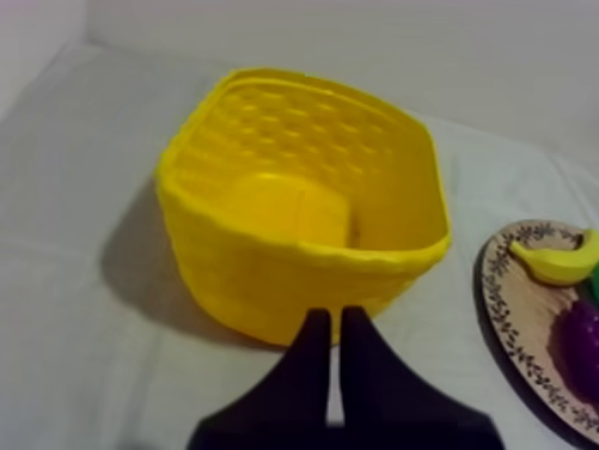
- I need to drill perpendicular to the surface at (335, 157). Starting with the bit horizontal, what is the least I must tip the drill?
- 9 deg
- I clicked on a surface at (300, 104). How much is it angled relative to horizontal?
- 87 deg
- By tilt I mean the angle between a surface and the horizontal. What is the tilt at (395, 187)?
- 77 deg
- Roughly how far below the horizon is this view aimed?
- 40 deg
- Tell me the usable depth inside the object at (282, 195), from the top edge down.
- 11.1 cm
